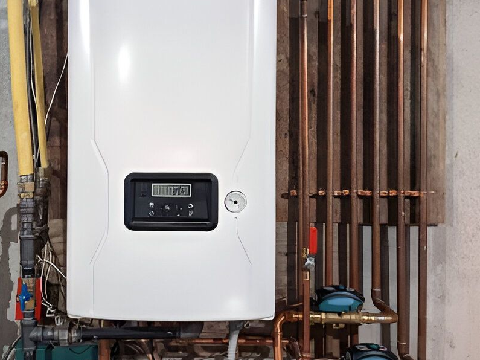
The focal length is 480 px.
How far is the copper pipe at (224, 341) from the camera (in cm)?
130.9
